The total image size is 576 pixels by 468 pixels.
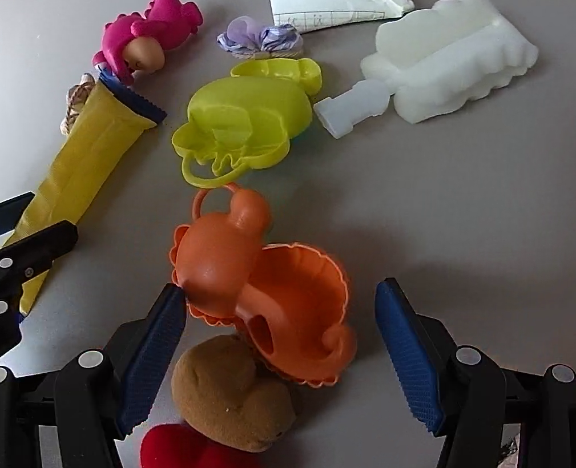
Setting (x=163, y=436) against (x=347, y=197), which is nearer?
(x=163, y=436)

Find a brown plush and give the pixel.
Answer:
[229,392]

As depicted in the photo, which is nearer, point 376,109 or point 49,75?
point 376,109

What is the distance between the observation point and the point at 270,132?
0.13m

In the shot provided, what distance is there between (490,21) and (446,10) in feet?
0.08

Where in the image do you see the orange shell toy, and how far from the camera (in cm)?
(274, 290), 11.5 cm

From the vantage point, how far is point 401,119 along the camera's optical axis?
5.83 inches

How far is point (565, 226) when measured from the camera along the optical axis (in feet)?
0.40

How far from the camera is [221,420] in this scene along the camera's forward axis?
0.10 metres

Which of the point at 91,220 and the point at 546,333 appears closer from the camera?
the point at 546,333

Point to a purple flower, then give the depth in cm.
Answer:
[260, 36], 14.6 cm

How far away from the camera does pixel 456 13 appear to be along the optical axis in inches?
4.77

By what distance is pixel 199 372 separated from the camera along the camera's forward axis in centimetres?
10.9

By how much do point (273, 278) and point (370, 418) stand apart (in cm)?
6.7

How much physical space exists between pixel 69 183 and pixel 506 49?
0.22 meters

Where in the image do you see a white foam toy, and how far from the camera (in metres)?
[451,61], 0.119 metres

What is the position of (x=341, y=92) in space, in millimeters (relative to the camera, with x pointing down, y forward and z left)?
(-67, 157, -26)

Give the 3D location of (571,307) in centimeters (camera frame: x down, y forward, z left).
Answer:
(3.6, 11.2, -12.2)

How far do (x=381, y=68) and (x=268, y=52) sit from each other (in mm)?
54

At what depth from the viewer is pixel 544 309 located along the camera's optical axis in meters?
0.12

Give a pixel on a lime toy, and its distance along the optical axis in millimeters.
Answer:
(246,118), 128 millimeters

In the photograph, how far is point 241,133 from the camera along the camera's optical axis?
13.2 cm
